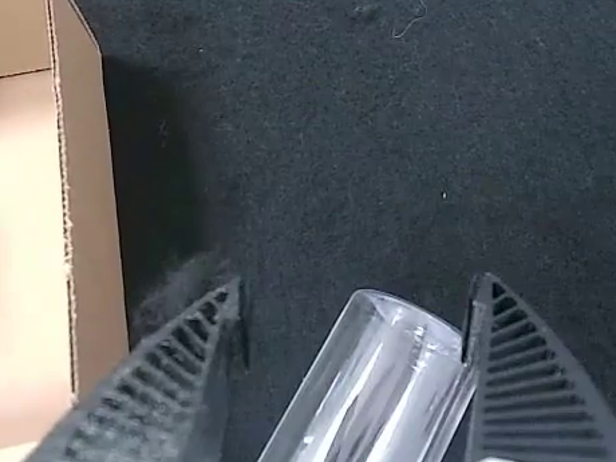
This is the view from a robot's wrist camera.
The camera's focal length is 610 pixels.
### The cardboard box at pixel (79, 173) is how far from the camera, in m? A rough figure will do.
About 0.18 m.

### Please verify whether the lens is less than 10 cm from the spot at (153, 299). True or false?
False.

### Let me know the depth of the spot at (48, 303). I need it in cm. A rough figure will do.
About 21 cm.

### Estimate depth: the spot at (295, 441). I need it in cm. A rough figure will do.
About 18 cm.

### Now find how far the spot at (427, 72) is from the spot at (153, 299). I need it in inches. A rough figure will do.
About 5 in.

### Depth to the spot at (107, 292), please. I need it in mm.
About 187 mm.

